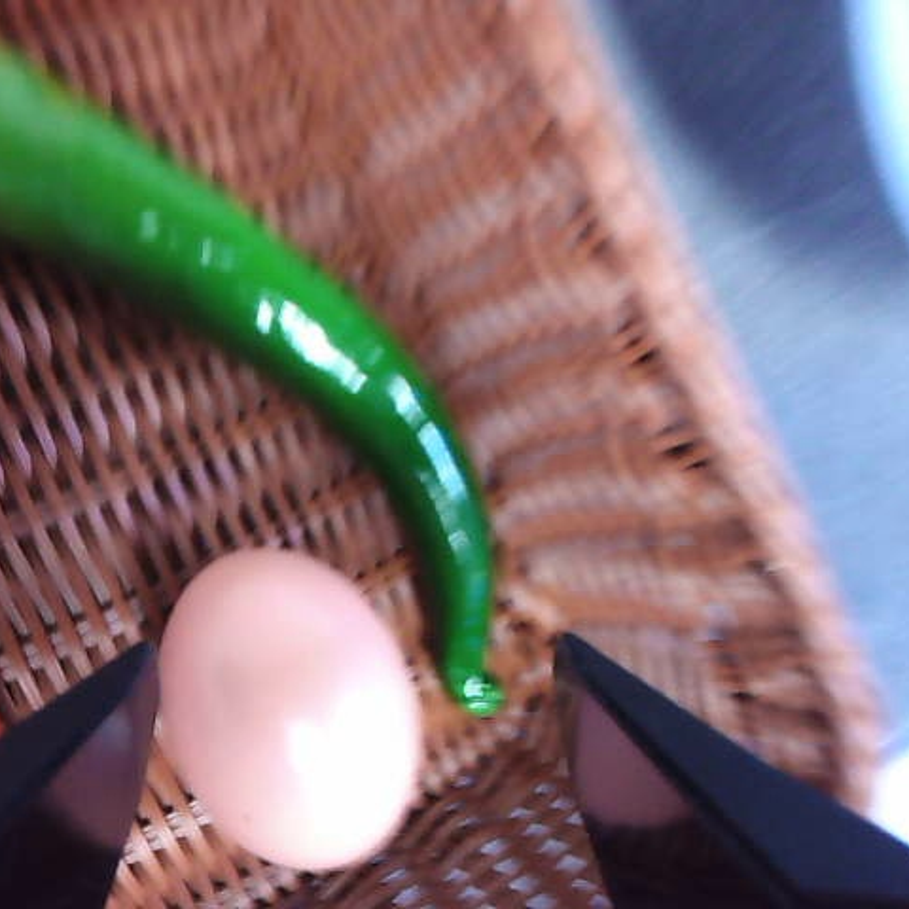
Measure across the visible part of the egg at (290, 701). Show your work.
True size: about 5.3 cm
Opposite edges: (290, 552), (290, 864)
Size in pixels = 864 - 552 = 312 px
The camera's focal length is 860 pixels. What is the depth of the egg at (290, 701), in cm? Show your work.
Distance = focal length * true size / size in pixels = 860 * 5.3 / 312 = 14.6 cm
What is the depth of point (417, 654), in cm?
19.2
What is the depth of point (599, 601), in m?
0.187
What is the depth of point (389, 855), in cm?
18.7
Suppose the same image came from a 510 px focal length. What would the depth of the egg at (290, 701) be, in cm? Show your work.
Distance = focal length * true size / size in pixels = 510 * 5.3 / 312 = 8.7 cm
